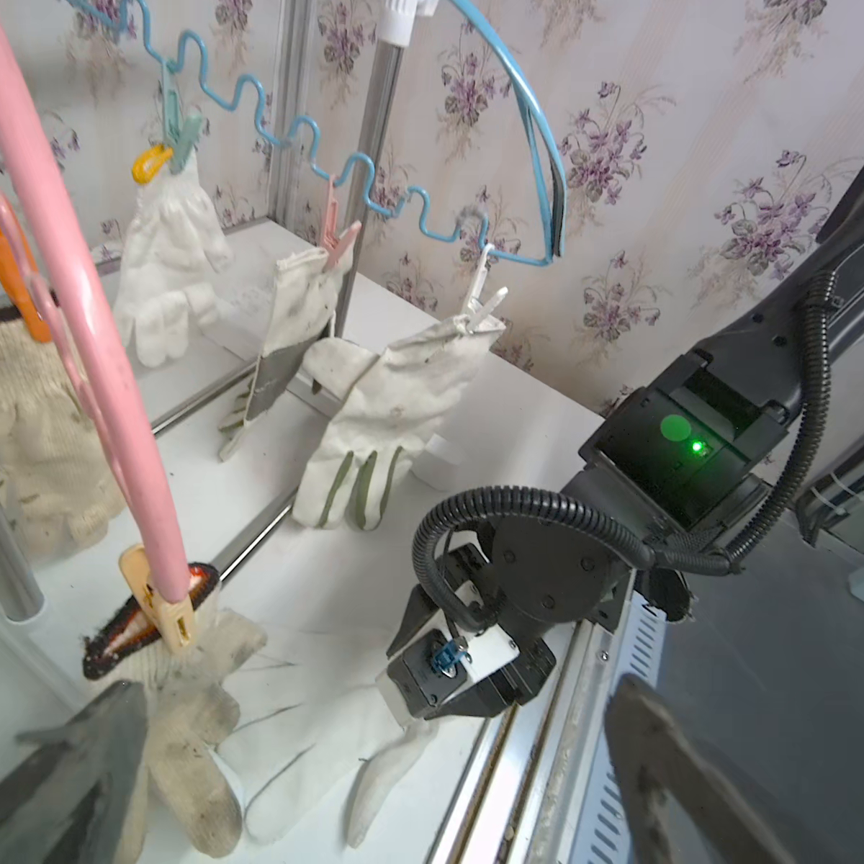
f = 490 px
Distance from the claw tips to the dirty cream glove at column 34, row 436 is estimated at 300 millimetres.
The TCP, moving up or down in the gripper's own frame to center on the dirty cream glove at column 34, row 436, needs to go 53 millimetres down.
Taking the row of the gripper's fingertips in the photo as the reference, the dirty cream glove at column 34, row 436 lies above it.
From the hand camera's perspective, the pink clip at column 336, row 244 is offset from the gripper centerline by 30 millimetres up.
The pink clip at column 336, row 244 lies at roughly 419 millimetres from the camera.
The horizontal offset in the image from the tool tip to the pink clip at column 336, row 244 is 36 millimetres to the left.
